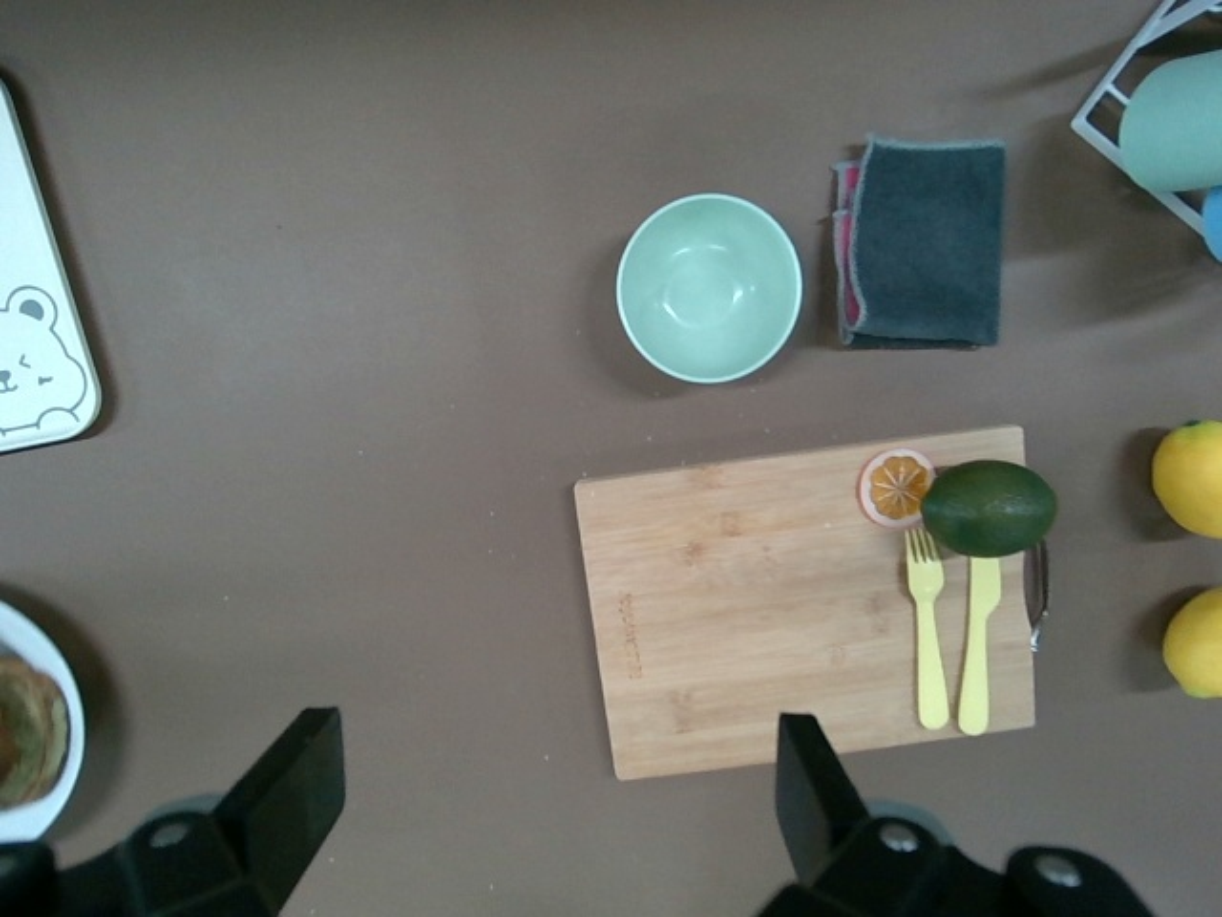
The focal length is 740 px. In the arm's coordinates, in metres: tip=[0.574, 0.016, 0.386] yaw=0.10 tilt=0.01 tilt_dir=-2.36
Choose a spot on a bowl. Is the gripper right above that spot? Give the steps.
Bowl: pixel (711, 276)
Where the gripper would land: (601, 479)
Error right in the image ≈ 0.078 m
Error up in the image ≈ 0.142 m
Image right, in the arm's axes = (cos(yaw), sin(yaw)) = (cos(0.10), sin(0.10)) = (0.995, 0.100)
Image up, in the arm's axes = (-sin(yaw), cos(yaw)) = (-0.100, 0.995)
Move = error right × image right + error up × image up = 0.078 × (0.995, 0.100) + 0.142 × (-0.100, 0.995) = (0.063, 0.149) m
Goal = tip + move = (0.574, 0.016) + (0.063, 0.149) = (0.637, 0.165) m
Length of the move = √(0.063² + 0.149²) = 0.162 m
Lined up (within 0.02 m)? 0.162 ≥ 0.02, so no
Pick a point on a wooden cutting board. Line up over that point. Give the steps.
Wooden cutting board: pixel (749, 597)
Where the gripper would land: (601, 479)
Error right in the image ≈ 0.109 m
Error up in the image ≈ -0.089 m
Image right, in the arm's axes = (cos(yaw), sin(yaw)) = (cos(0.10), sin(0.10)) = (0.995, 0.100)
Image up, in the arm's axes = (-sin(yaw), cos(yaw)) = (-0.100, 0.995)
Move = error right × image right + error up × image up = 0.109 × (0.995, 0.100) + (-0.089) × (-0.100, 0.995) = (0.117, -0.078) m
Goal = tip + move = (0.574, 0.016) + (0.117, -0.078) = (0.691, -0.062) m
Length of the move = √(0.117² + (-0.078)²) = 0.141 m
Lined up before the move (within 0.02 m)? 0.141 ≥ 0.02, so no
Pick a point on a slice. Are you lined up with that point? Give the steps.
Slice: pixel (898, 478)
Where the gripper would land: (601, 479)
Error right in the image ≈ 0.214 m
Error up in the image ≈ 0.000 m
Image right, in the arm's axes = (cos(yaw), sin(yaw)) = (cos(0.10), sin(0.10)) = (0.995, 0.100)
Image up, in the arm's axes = (-sin(yaw), cos(yaw)) = (-0.100, 0.995)
Move = error right × image right + error up × image up = 0.214 × (0.995, 0.100) + 0.000 × (-0.100, 0.995) = (0.213, 0.021) m
Goal = tip + move = (0.574, 0.016) + (0.213, 0.021) = (0.787, 0.037) m
Length of the move = √(0.213² + 0.021²) = 0.214 m
Lined up (within 0.02 m)? 0.214 ≥ 0.02, so no
